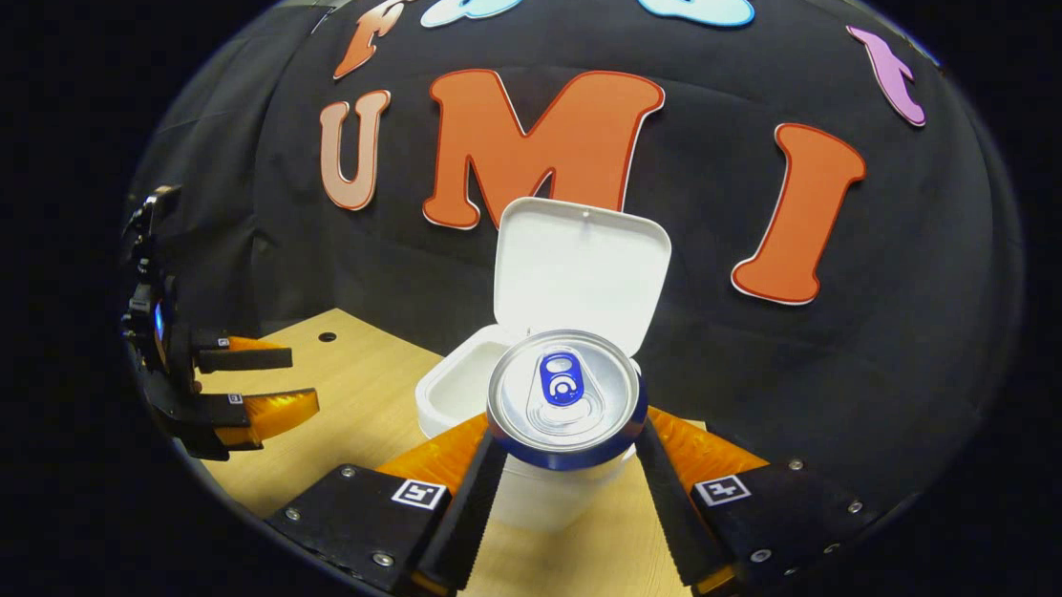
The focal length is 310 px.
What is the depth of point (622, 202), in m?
0.382
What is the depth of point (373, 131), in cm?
42.6
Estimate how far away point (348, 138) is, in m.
0.454
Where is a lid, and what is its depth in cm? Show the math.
Position in the image: (583, 254)
Edges: (495, 260), (660, 290)
Size in the image = sqrt((660 - 495)^2 + (290 - 260)^2) = 168 px
Real size ≈ 19.0 cm
Distance = focal length * real size / size in the image = 310 * 19.0 / 168 = 35.1 cm
